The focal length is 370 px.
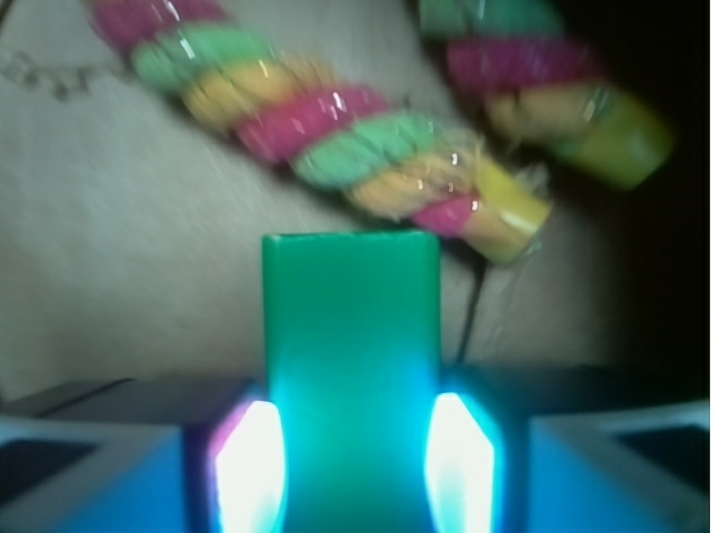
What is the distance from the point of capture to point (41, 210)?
6.6 centimetres

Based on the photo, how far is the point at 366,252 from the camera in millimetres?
58

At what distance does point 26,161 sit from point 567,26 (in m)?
0.110

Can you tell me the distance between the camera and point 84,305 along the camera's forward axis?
67 mm

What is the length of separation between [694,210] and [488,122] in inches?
2.06

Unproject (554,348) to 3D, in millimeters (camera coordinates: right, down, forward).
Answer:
(44, 15, 72)

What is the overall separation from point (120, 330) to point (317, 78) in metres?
0.057

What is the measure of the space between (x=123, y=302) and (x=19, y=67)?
0.051 metres

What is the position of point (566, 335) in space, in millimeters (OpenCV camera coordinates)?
(46, 13, 72)

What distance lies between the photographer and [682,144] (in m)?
0.070

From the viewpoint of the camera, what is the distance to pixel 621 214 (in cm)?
7.1

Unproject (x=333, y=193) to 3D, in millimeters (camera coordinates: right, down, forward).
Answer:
(-1, -15, 69)

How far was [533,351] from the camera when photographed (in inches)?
2.82

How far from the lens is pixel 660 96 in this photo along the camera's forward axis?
7.0 cm

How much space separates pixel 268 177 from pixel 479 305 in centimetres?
4.7

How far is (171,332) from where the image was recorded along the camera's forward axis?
2.71 inches

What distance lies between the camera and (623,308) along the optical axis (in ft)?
0.236

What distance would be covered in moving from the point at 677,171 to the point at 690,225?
0.012m
